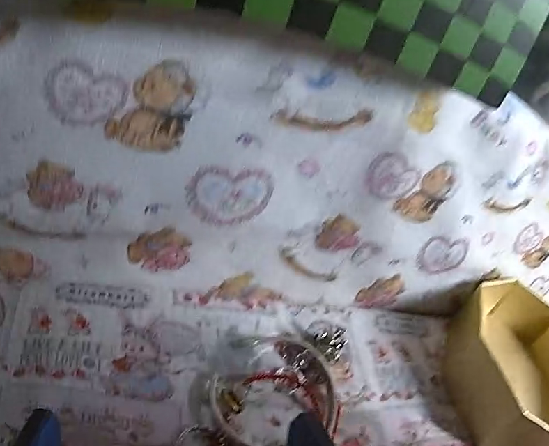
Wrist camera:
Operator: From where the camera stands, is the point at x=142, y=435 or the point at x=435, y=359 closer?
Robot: Going with the point at x=142, y=435.
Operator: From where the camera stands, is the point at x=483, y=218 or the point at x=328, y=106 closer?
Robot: Going with the point at x=328, y=106.
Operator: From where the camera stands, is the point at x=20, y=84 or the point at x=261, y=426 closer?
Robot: Going with the point at x=20, y=84.
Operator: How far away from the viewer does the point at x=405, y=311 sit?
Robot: About 265 mm from the camera.
